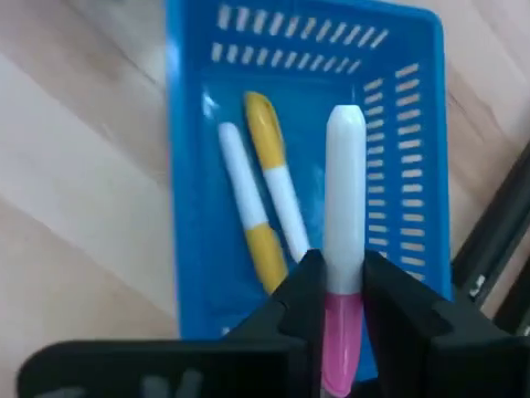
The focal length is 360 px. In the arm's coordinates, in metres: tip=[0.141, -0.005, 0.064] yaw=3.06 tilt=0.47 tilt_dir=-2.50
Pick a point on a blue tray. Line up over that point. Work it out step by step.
Blue tray: at (320, 53)
Going straight down, the gripper lands at: (277, 231)
Offset right in the picture ≈ 0.020 m
Offset up in the picture ≈ 0.087 m
Picture right, in the arm's axes = (cos(yaw), sin(yaw)) = (cos(3.06), sin(3.06)) = (-0.997, 0.082)
Picture up, in the arm's axes = (-sin(yaw), cos(yaw)) = (-0.082, -0.997)
Move = offset right × picture right + offset up × picture up = 0.020 × (-0.997, 0.082) + 0.087 × (-0.082, -0.997) = (-0.027, -0.085) m
New position = tip + move = (0.141, -0.005) + (-0.027, -0.085) = (0.114, -0.090) m
Distance to move = √((-0.027)² + (-0.085)²) = 0.089 m
Lined up before moving (within 0.02 m)? 0.089 ≥ 0.02, so no
